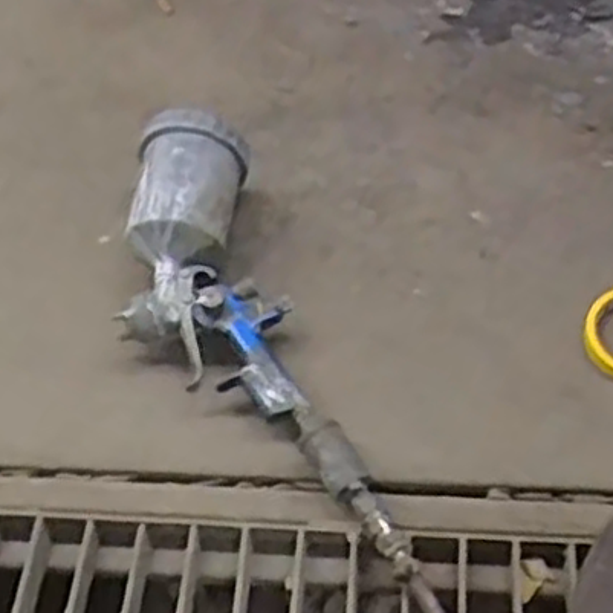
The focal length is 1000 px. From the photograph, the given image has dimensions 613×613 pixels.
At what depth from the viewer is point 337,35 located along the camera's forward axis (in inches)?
42.53

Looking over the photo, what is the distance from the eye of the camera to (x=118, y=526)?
31.49 inches

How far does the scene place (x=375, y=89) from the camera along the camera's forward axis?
1.004m

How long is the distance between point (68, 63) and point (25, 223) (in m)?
0.232

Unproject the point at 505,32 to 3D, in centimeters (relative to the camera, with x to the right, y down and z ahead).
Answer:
(21.1, -28.7, 107.8)

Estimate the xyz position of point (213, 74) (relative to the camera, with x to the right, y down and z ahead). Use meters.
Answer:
(-0.087, -0.216, 0.963)

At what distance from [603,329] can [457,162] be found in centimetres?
21.8

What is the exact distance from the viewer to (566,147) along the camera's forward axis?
0.978 meters

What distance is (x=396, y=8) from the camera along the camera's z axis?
43.56 inches

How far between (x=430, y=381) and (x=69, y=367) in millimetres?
293

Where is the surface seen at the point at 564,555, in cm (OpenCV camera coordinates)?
(19.8, 19.1, 74.8)

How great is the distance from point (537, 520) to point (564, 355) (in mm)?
153

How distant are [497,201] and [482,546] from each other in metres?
0.339

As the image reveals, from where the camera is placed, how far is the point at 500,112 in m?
0.988

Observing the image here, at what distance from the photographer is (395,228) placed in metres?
0.946

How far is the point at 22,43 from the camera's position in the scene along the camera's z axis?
43.72 inches

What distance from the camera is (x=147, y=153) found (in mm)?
904
